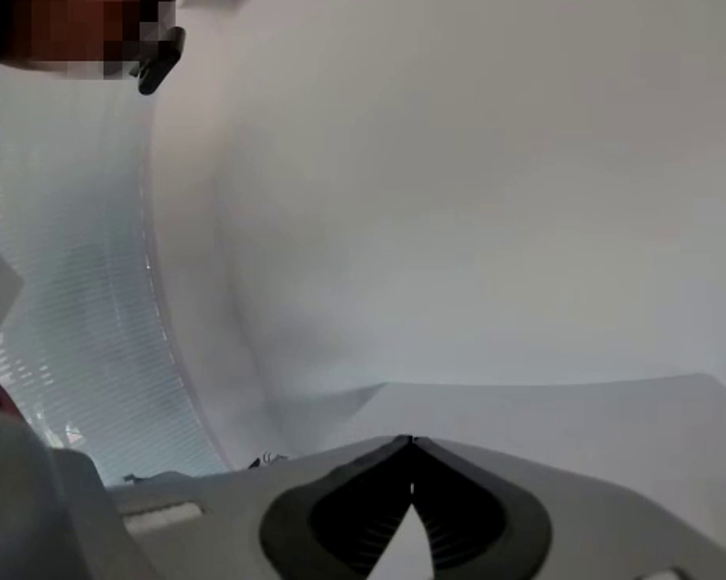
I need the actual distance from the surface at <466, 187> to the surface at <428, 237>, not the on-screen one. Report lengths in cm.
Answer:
12.8
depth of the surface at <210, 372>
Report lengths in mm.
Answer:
859
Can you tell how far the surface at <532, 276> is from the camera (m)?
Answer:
0.386
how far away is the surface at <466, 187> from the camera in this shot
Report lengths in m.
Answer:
0.429
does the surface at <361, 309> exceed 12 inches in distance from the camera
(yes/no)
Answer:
Yes.
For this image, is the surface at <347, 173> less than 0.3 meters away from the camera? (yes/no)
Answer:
No.
